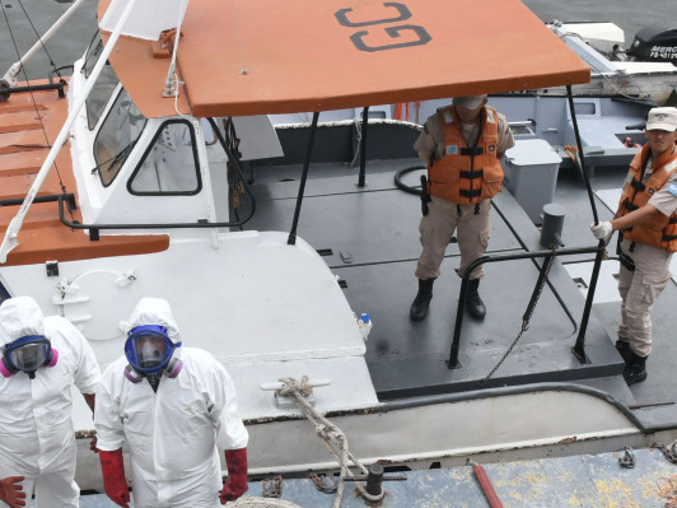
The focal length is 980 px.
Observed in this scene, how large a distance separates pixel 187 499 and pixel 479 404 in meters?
2.33

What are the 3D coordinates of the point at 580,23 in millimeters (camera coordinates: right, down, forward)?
(2886, -2792, 12886)

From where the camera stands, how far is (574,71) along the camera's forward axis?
197 inches

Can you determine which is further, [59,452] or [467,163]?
[467,163]

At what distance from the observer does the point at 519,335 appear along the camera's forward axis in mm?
6108

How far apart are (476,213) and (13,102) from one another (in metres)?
3.17

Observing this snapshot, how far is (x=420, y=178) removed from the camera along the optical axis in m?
7.64

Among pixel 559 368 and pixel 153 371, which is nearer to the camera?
pixel 153 371

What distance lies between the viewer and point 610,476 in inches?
213

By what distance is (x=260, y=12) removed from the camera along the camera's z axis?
228 inches

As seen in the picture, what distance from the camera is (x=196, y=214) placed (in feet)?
18.3

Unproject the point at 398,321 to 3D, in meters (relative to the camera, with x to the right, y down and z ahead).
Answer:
(0.37, 0.44, 6.41)

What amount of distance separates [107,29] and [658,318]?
4.13 meters

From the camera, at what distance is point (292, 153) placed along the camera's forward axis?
7.87 m

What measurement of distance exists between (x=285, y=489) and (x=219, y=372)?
138 cm

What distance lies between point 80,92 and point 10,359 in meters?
1.94

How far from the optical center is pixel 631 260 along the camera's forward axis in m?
6.32

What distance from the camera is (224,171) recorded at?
19.1 feet

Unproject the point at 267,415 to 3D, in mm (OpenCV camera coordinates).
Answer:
(-407, 925, 5570)

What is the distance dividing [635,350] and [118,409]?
3605 millimetres

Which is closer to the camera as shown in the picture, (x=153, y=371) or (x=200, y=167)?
(x=153, y=371)
